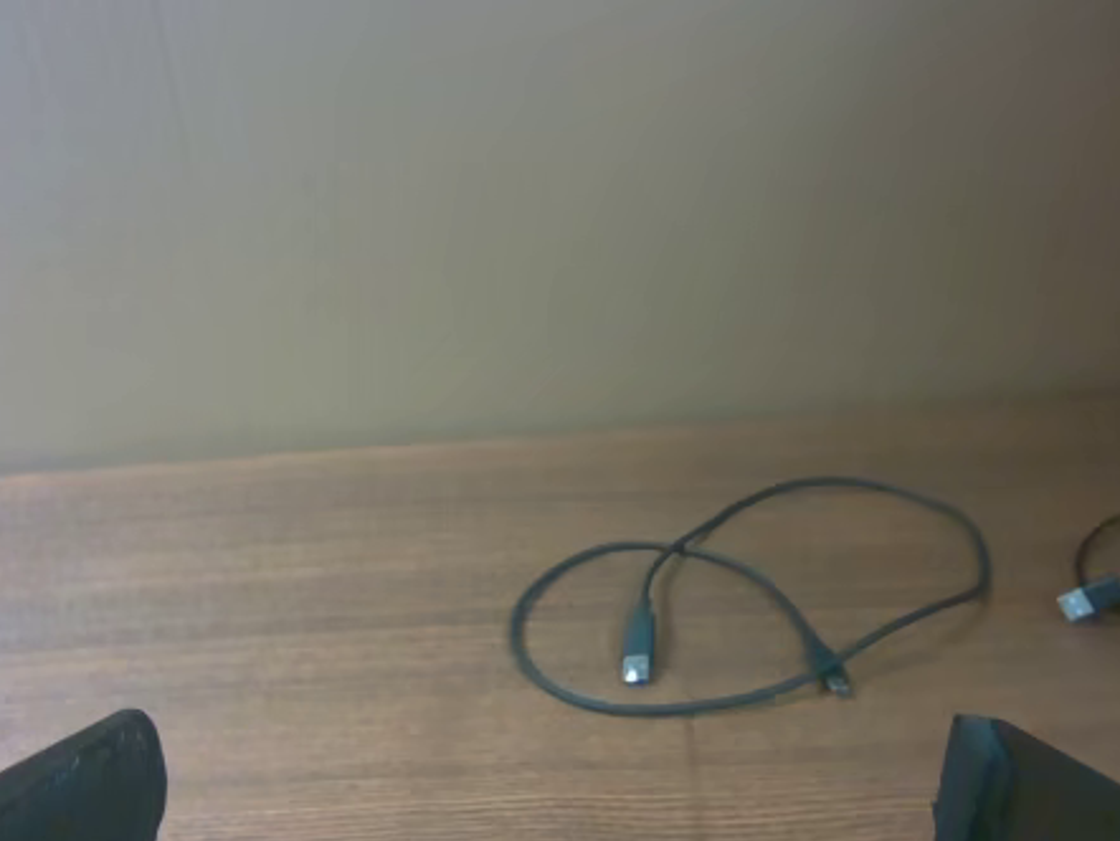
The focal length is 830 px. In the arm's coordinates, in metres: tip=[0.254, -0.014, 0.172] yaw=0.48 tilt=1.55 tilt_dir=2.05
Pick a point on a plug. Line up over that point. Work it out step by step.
Plug: pixel (1098, 596)
Where the gripper would land: below the image
Gap right in the image ≈ 0.243 m
Gap up in the image ≈ 0.257 m
Image right, in the arm's axes = (cos(yaw), sin(yaw)) = (cos(0.48), sin(0.48)) = (0.887, 0.462)
Image up, in the arm's axes = (-sin(yaw), cos(yaw)) = (-0.462, 0.887)
Move = gap right × image right + gap up × image up = 0.243 × (0.887, 0.462) + 0.257 × (-0.462, 0.887) = (0.097, 0.340) m
Target = tip + move = (0.254, -0.014) + (0.097, 0.340) = (0.351, 0.326) m
Distance to move = √(0.097² + 0.340²) = 0.354 m
Already lined up (within 0.02 m)? 0.354 ≥ 0.02, so no
